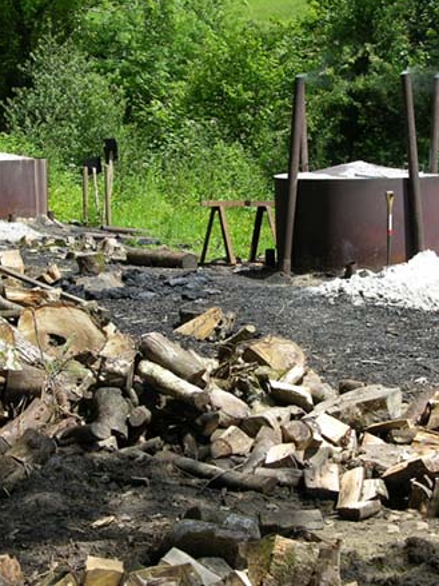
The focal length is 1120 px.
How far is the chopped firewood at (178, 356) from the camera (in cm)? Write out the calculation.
Edge pixels: (139, 339), (206, 376)
Physical size ≈ 41.2 cm
Apparent size = √((206 − 139)² + (376 − 339)²) = 77 px
Depth = focal length × physical size / apparent size = 1120 × 41.2 / 77 = 599.3 cm
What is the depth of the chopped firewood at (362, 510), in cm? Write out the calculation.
Edge pixels: (339, 516), (382, 504)
Physical size ≈ 19.1 cm
Apparent size = √((382 − 339)² + (516 − 504)²) = 45 px
Depth = focal length × physical size / apparent size = 1120 × 19.1 / 45 = 475.4 cm
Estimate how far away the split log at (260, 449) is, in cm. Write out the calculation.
Edge pixels: (274, 428), (247, 472)
Physical size ≈ 25.6 cm
Apparent size = √((274 − 247)² + (472 − 428)²) = 52 px
Depth = focal length × physical size / apparent size = 1120 × 25.6 / 52 = 551.4 cm
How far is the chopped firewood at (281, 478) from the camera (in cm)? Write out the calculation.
Edge pixels: (254, 473), (302, 477)
Physical size ≈ 22.2 cm
Apparent size = √((302 − 254)² + (477 − 473)²) = 48 px
Depth = focal length × physical size / apparent size = 1120 × 22.2 / 48 = 518.0 cm
